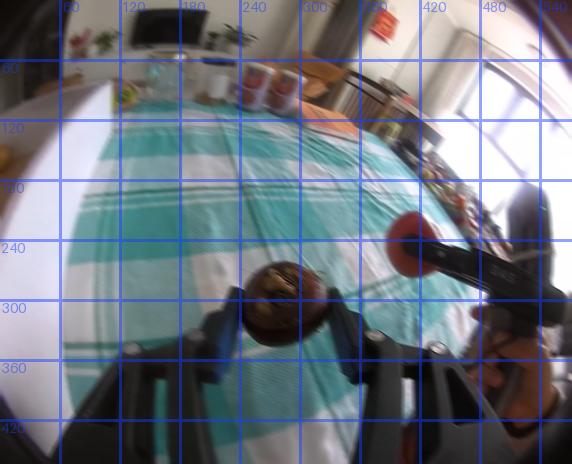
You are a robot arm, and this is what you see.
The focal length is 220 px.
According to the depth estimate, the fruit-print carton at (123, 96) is 296 millimetres from the camera.
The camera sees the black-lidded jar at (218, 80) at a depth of 392 millimetres.
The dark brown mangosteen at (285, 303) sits 100 millimetres from the camera.
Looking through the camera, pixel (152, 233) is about 198 millimetres away.
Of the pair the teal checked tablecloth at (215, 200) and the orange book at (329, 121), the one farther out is the orange book.
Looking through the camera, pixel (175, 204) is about 231 millimetres away.
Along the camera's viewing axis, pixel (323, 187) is 356 millimetres out.
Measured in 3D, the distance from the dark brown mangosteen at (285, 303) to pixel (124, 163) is 297 millimetres.
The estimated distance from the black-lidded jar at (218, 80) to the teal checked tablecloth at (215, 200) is 343 millimetres.
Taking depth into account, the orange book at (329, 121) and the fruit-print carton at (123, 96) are 524 millimetres apart.
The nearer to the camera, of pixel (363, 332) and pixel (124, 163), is pixel (363, 332).
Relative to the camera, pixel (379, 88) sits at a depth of 1580 millimetres.
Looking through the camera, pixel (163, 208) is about 222 millimetres away.
